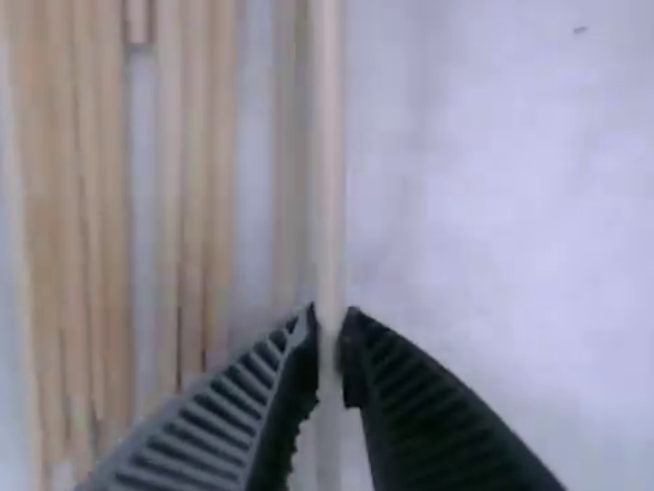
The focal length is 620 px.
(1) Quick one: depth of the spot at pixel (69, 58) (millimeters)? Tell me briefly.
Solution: The z-distance from the camera to the spot at pixel (69, 58) is 130 millimeters.
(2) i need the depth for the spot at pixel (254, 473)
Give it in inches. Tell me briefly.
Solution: From the viewpoint of this photo, the spot at pixel (254, 473) is 3.5 inches away.
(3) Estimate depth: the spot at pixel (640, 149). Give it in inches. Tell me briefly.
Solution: In this image, the depth of the spot at pixel (640, 149) is roughly 4.8 inches.
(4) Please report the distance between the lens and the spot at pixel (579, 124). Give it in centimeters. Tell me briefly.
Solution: Looking through the camera, the spot at pixel (579, 124) is about 12.2 centimeters away.
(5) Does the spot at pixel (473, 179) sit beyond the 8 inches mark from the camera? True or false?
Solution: false
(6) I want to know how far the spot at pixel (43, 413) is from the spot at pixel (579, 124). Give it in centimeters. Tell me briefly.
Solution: The spot at pixel (43, 413) and the spot at pixel (579, 124) are 15.0 centimeters apart.
